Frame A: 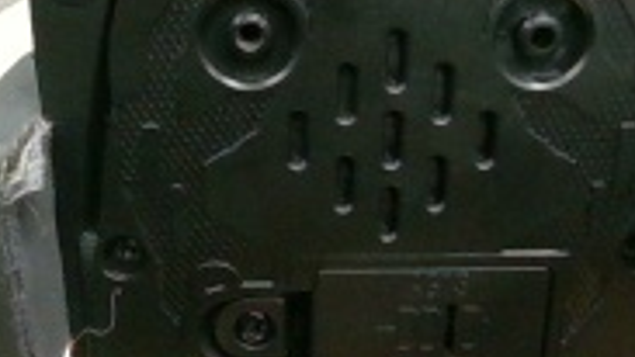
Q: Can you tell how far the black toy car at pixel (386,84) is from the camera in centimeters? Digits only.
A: 8.0
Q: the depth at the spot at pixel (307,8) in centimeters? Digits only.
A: 7.7
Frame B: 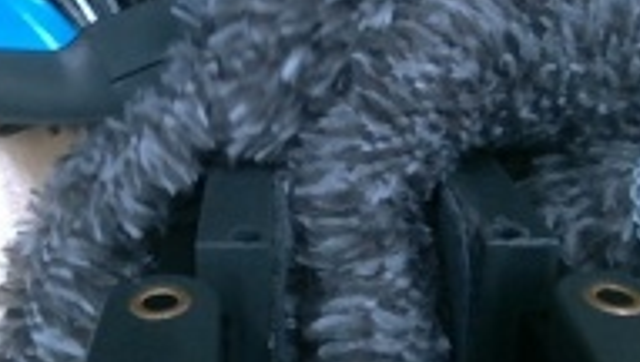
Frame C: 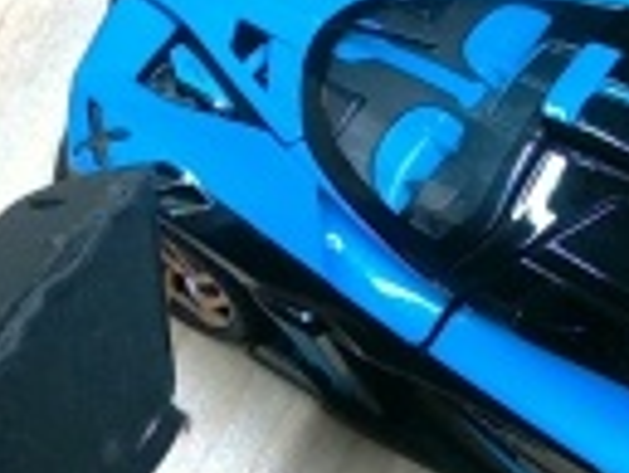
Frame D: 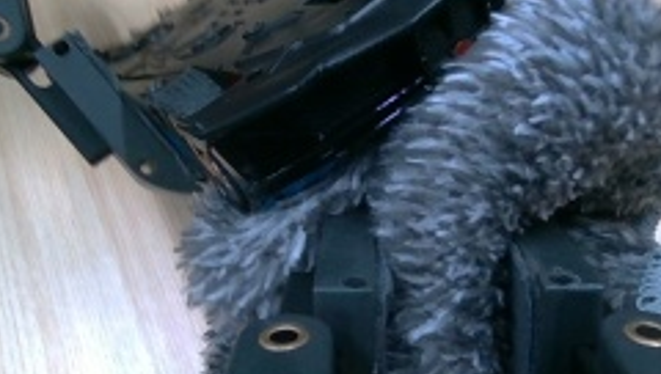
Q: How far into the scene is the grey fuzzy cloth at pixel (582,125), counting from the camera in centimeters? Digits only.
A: 8.0
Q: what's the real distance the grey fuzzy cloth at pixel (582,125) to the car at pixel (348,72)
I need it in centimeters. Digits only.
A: 3.3
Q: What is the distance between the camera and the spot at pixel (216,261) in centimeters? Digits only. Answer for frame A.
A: 8.6
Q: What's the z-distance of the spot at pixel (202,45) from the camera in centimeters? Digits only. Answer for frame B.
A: 8.7
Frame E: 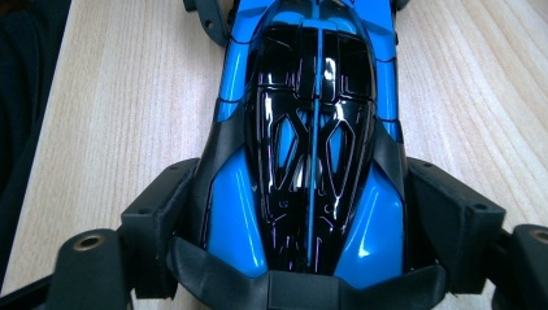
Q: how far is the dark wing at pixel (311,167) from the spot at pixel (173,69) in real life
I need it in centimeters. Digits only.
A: 9.4
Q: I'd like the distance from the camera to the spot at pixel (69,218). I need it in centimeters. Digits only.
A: 10.8
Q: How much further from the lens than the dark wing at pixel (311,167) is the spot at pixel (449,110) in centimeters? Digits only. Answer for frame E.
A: 4.9
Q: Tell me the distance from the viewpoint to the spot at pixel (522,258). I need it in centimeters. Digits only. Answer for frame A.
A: 8.6
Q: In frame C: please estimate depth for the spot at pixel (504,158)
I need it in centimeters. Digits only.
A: 10.4
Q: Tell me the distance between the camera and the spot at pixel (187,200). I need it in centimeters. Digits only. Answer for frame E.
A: 7.8
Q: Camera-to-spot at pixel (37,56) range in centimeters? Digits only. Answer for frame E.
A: 20.1
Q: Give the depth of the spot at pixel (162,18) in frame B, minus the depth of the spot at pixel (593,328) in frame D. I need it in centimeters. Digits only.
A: 2.0
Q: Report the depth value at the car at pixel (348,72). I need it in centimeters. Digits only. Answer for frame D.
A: 8.3
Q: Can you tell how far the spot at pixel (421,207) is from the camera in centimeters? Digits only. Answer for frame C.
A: 10.3
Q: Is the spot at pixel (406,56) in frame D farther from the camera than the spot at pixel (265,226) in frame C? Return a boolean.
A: False
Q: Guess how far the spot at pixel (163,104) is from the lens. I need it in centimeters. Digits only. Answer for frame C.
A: 11.5
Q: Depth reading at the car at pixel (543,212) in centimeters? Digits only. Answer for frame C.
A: 10.0
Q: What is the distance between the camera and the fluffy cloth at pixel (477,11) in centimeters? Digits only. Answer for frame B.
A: 8.5
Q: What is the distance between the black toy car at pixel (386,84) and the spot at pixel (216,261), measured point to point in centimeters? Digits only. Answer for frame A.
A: 2.8
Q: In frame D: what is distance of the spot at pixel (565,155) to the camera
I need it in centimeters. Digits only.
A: 8.0
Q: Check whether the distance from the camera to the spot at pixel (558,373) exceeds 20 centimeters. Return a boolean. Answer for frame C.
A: False
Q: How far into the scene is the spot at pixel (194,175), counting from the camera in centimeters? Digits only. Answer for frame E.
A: 8.3
